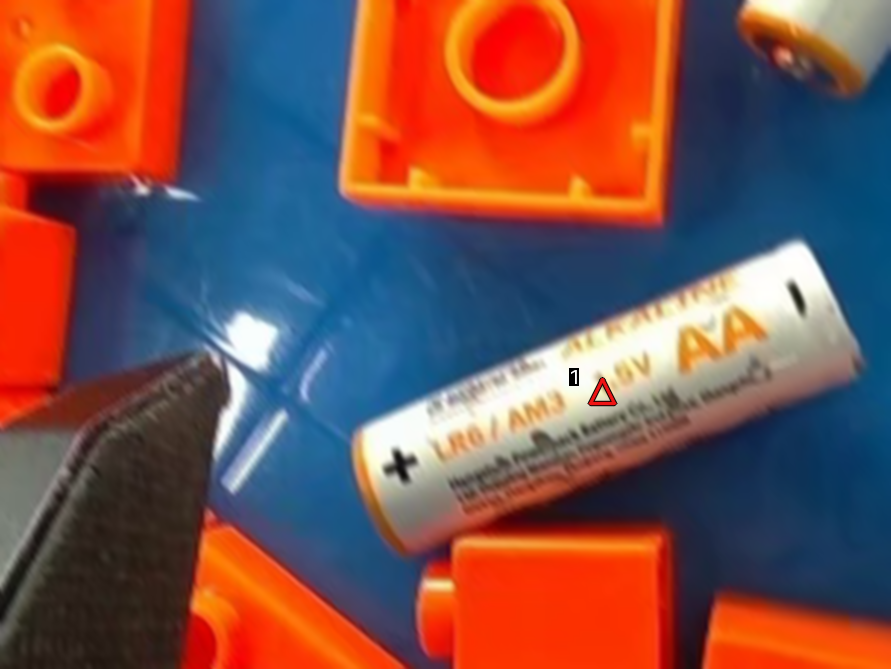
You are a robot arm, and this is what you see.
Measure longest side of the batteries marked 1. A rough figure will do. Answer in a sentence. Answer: My estimate is 0.05 m.
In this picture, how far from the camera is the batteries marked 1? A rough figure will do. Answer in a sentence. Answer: The depth is 0.11 m.
